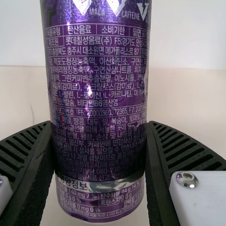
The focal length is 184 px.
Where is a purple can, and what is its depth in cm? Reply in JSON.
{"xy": [99, 94], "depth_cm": 8.5}
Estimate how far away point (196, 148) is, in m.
0.089
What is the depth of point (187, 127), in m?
0.223
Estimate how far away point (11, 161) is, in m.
0.082
